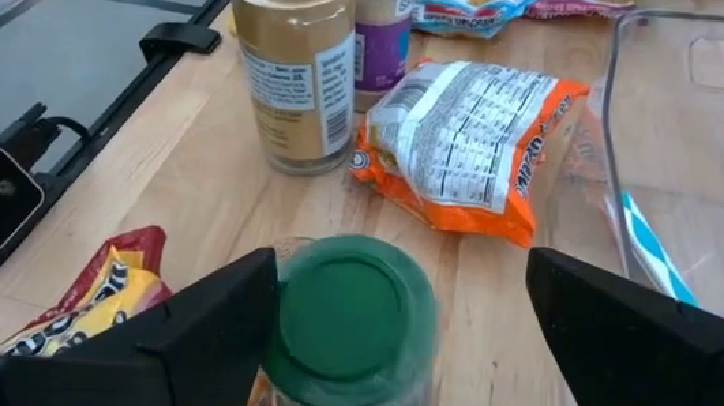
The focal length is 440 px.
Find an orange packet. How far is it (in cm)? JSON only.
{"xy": [451, 136], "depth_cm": 23.5}
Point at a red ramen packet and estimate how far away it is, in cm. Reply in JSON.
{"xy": [117, 288], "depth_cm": 17.9}
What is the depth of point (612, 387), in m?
0.077
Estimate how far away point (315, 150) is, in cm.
25.4
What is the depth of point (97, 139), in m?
0.289
